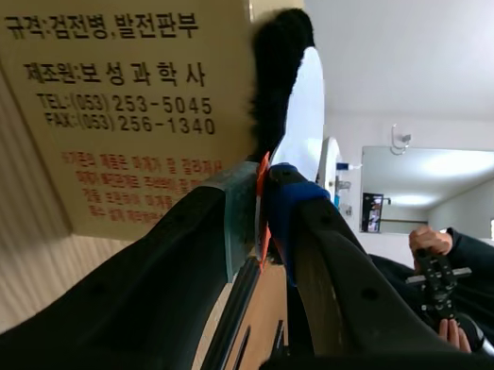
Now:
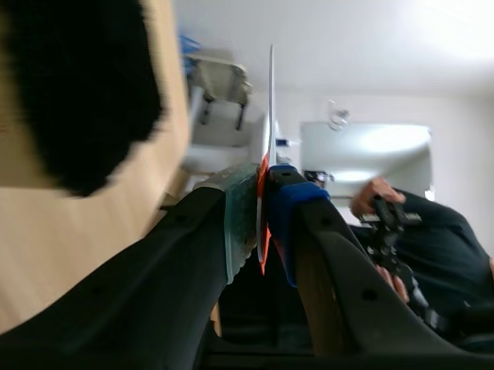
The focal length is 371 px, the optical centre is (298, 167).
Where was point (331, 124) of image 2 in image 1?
[392, 148]
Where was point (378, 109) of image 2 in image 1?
[441, 134]
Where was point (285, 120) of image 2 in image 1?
[347, 144]
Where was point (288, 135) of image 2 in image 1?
[349, 159]
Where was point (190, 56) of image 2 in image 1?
hidden
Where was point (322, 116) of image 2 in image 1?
[384, 141]
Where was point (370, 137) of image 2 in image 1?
[433, 161]
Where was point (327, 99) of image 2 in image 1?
[388, 123]
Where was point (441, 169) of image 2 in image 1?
out of view
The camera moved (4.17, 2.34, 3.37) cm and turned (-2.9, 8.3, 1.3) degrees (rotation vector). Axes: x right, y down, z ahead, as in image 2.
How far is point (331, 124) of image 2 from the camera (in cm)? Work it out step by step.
Same point in image 1: (392, 148)
Lens distortion: small
With the camera's turn undone = (392, 148) rotated by (2.9, -8.3, -1.3) degrees = (336, 128)
Parallax in x = 336 − 331 = 5 px, too small to triangulate
Estimated depth ≈ 252.8 cm
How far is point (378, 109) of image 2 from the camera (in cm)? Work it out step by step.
Same point in image 1: (441, 134)
Lens distortion: small
With the camera's turn undone = (441, 134) rotated by (2.9, -8.3, -1.3) degrees = (382, 114)
Parallax in y = 114 − 109 = 5 px, too small to triangulate
Estimated depth ≈ 247.9 cm
